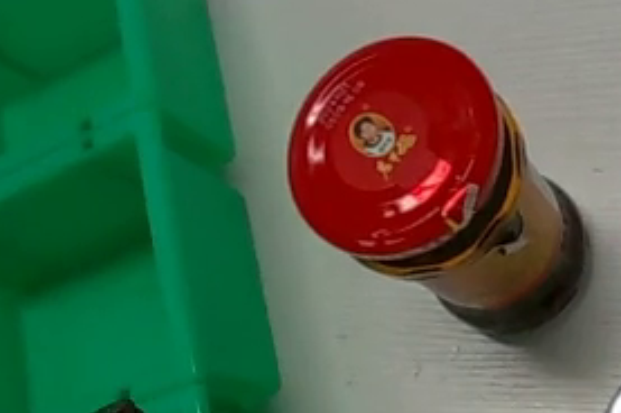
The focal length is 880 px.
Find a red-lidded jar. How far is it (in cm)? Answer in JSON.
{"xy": [413, 176], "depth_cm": 24.5}
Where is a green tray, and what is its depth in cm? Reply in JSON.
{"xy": [79, 236], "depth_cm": 42.7}
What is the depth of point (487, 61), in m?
0.396
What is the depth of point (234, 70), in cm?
45.0
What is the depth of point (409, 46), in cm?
25.4
